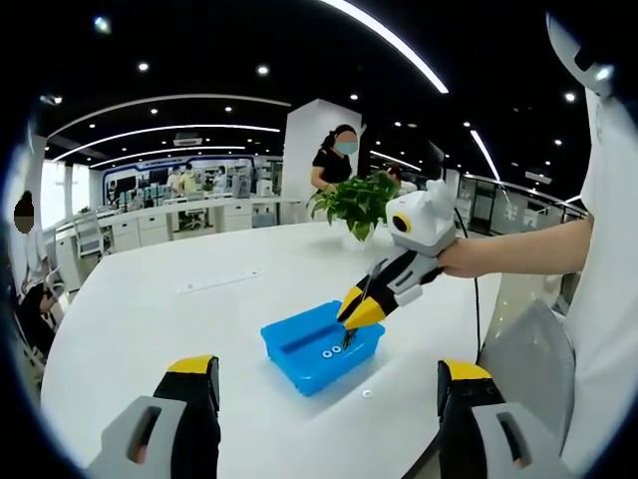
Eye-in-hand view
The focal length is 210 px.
Tell me the distance from the viewpoint to pixel [169, 137].
=> 328 cm
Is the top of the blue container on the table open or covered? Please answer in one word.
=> Open
How do the point at [348, 333] and pixel [454, 166] compare, which is closer to the camera?
=> The point at [348, 333]
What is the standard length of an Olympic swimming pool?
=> 50 metres
Give the depth of pixel [220, 108] relative to the camera.
=> 295 cm
Estimate the true distance between the point at [348, 333] and pixel [281, 222].
=> 352 cm
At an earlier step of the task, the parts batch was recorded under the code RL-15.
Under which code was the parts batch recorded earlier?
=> The parts batch was recorded under the code RL-15.
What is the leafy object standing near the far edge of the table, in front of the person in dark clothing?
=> It is a green potted plant.
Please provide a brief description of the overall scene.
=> A white table in a large indoor workspace holds a blue tray, some small white rings and a potted plant. A hand from the right holds a white, black and yellow gripper over the tray, while two more gripper jaws appear at the bottom of the picture. Other people and workstations are visible in the background beneath a dark ceiling with bright lights.
